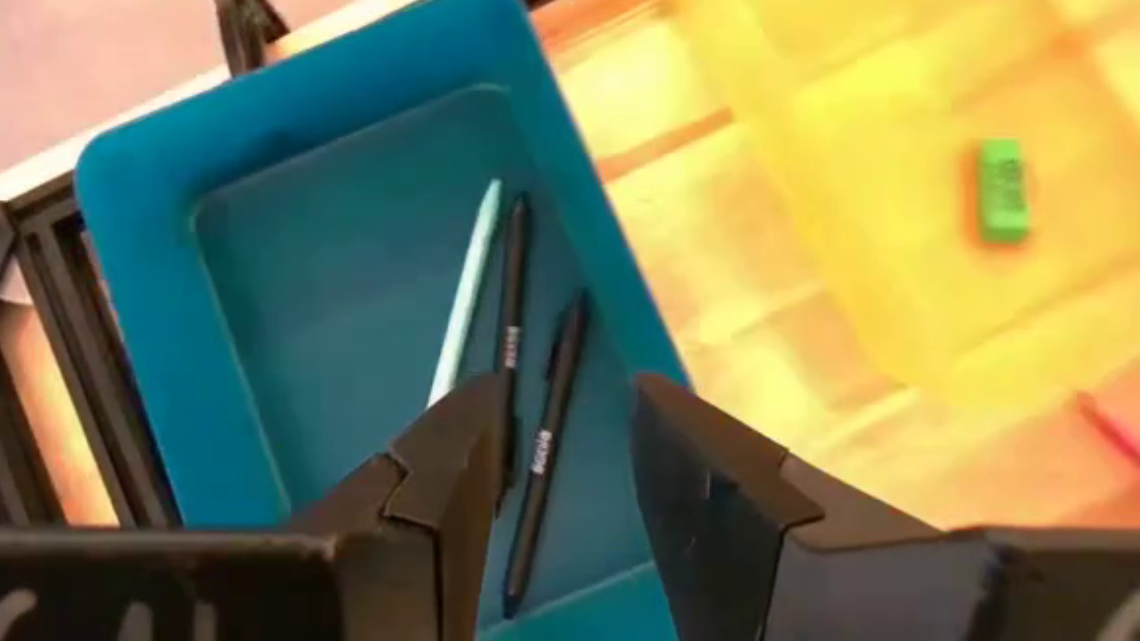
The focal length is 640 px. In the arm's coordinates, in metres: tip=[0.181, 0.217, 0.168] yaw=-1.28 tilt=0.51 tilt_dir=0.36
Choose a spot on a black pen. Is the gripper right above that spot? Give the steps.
Black pen: at (565, 354)
Where the gripper would land: (556, 399)
Offset right in the picture ~ 0.005 m
Offset up in the picture ~ 0.019 m
Picture right, in the arm's axes = (cos(yaw), sin(yaw)) = (cos(-1.28), sin(-1.28)) = (0.287, -0.958)
Picture up, in the arm's axes = (-sin(yaw), cos(yaw)) = (0.958, 0.287)
Move = offset right * picture right + offset up * picture up = 0.005 * (0.287, -0.958) + 0.019 * (0.958, 0.287) = (0.020, 0.001) m
Goal = tip + move = (0.181, 0.217) + (0.020, 0.001) = (0.201, 0.218) m
Length of the move = sqrt(0.020**2 + 0.001**2) = 0.02002 m
Lined up (within 0.02 m)? 0.02002 >= 0.02, so no
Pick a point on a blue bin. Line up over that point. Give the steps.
Blue bin: at (282, 197)
Where the gripper would land: (556, 399)
Offset right in the picture ~ -0.131 m
Offset up in the picture ~ 0.097 m
Picture right, in the arm's axes = (cos(yaw), sin(yaw)) = (cos(-1.28), sin(-1.28)) = (0.287, -0.958)
Picture up, in the arm's axes = (-sin(yaw), cos(yaw)) = (0.958, 0.287)
Move = offset right * picture right + offset up * picture up = -0.131 * (0.287, -0.958) + 0.097 * (0.958, 0.287) = (0.055, 0.153) m
Goal = tip + move = (0.181, 0.217) + (0.055, 0.153) = (0.236, 0.370) m
Length of the move = sqrt(0.055**2 + 0.153**2) = 0.163 m
Lined up already (within 0.02 m)? 0.163 >= 0.02, so no
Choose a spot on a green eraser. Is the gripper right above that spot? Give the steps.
Green eraser: at (1003, 181)
Where the gripper would land: (556, 399)
Offset right in the picture ~ 0.206 m
Offset up in the picture ~ 0.096 m
Picture right, in the arm's axes = (cos(yaw), sin(yaw)) = (cos(-1.28), sin(-1.28)) = (0.287, -0.958)
Picture up, in the arm's axes = (-sin(yaw), cos(yaw)) = (0.958, 0.287)
Move = offset right * picture right + offset up * picture up = 0.206 * (0.287, -0.958) + 0.096 * (0.958, 0.287) = (0.151, -0.170) m
Goal = tip + move = (0.181, 0.217) + (0.151, -0.170) = (0.332, 0.047) m
Length of the move = sqrt(0.151**2 + (-0.170)**2) = 0.227 m
Lined up (within 0.02 m)? 0.227 >= 0.02, so no
